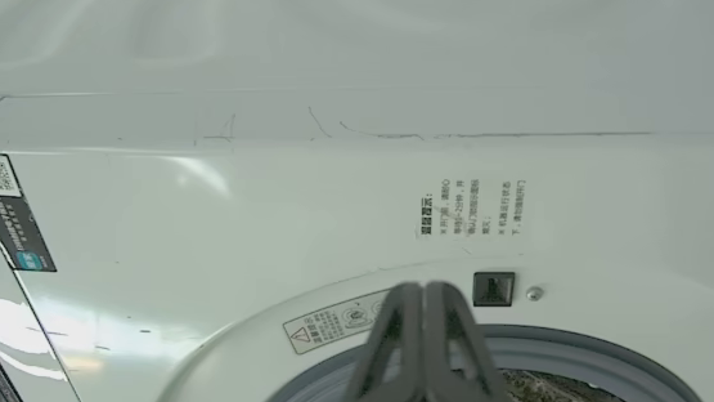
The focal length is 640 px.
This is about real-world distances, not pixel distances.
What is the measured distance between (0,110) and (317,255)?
16.6 cm

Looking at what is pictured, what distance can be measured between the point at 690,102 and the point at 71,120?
0.28m

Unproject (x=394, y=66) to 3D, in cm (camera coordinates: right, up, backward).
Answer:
(2.0, 7.0, -34.2)

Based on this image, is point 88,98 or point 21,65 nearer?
point 88,98

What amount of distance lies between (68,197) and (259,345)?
0.13 m

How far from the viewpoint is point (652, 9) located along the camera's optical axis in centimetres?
41.0

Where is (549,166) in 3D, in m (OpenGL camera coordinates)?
(0.084, 0.015, -0.273)

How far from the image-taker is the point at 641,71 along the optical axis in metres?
0.32

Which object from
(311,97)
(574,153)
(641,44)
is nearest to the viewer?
(574,153)

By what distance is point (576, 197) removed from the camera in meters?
0.28

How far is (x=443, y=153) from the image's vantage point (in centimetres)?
27.4

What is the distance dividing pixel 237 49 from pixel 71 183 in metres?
0.13

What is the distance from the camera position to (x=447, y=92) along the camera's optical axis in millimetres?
311

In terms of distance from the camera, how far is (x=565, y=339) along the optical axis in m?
0.36

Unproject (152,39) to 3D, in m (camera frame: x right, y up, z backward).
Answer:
(-0.120, 0.095, -0.399)

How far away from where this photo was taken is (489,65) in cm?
33.8

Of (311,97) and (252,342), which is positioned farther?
(252,342)

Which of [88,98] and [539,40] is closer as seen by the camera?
[88,98]

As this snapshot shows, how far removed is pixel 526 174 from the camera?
276 mm

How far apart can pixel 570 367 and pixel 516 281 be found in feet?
0.24

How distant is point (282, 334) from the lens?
1.201 feet

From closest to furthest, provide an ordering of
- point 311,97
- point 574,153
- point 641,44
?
1. point 574,153
2. point 311,97
3. point 641,44

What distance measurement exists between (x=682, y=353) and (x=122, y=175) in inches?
12.56
